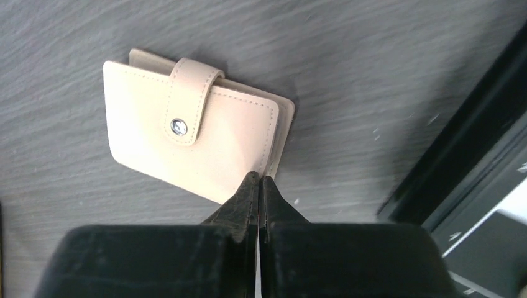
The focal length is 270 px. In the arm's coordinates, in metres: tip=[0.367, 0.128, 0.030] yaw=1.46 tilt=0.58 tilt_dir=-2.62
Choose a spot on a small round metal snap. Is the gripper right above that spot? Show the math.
Small round metal snap: at (178, 125)
Spot straight below the gripper: (270, 166)
Gap right in the picture ≈ -0.045 m
Gap up in the picture ≈ 0.029 m
Picture right, in the arm's axes = (cos(yaw), sin(yaw)) = (cos(1.46), sin(1.46)) = (0.111, 0.994)
Picture up, in the arm's axes = (-sin(yaw), cos(yaw)) = (-0.994, 0.111)
Move = gap right * picture right + gap up * picture up = -0.045 * (0.111, 0.994) + 0.029 * (-0.994, 0.111) = (-0.034, -0.042) m
Goal = tip + move = (0.367, 0.128) + (-0.034, -0.042) = (0.333, 0.086) m
Distance to move = sqrt((-0.034)^2 + (-0.042)^2) = 0.054 m
Lined up (within 0.02 m)? 0.054 >= 0.02, so no
